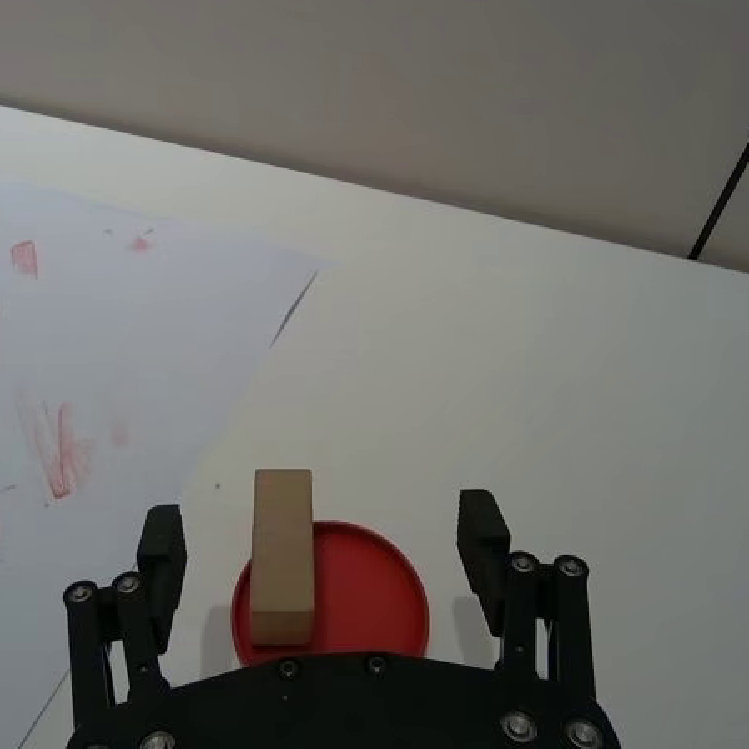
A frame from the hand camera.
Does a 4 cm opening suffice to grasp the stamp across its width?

yes

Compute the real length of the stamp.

approx. 5.5 cm

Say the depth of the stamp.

approx. 20.0 cm

